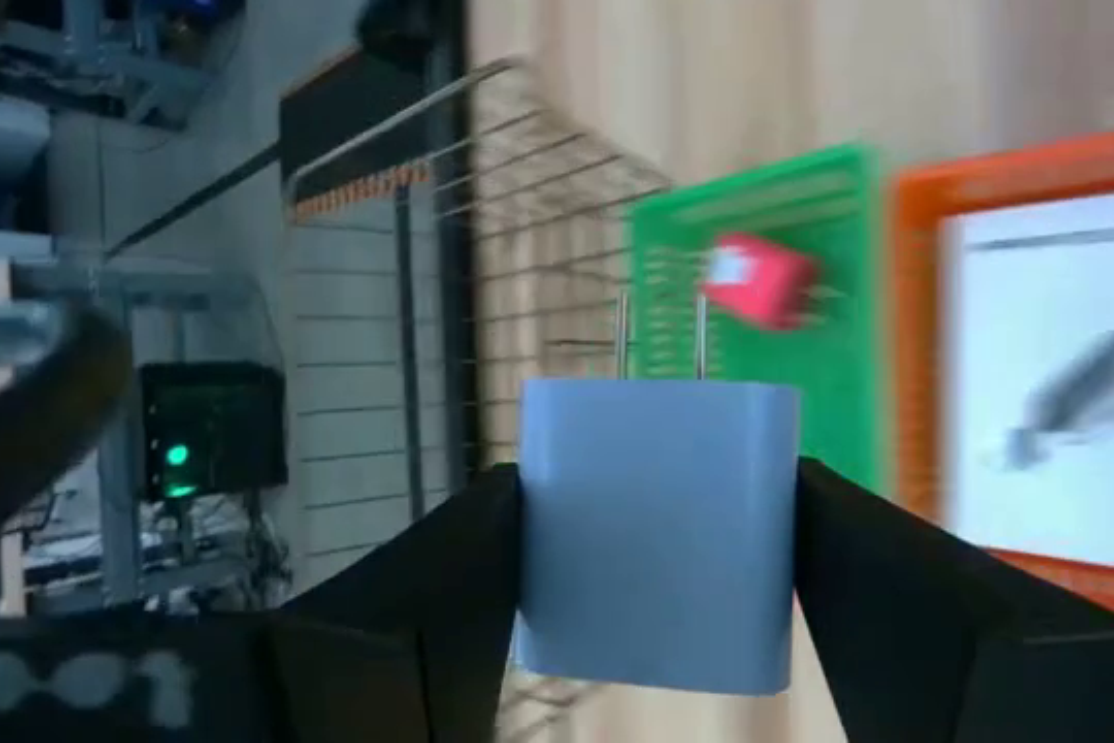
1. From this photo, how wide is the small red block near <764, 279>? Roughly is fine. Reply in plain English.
The small red block near <764, 279> is roughly 4cm across.
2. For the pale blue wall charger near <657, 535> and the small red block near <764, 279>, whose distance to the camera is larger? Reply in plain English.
Given the pale blue wall charger near <657, 535> and the small red block near <764, 279>, the farther one from the lens is the small red block.
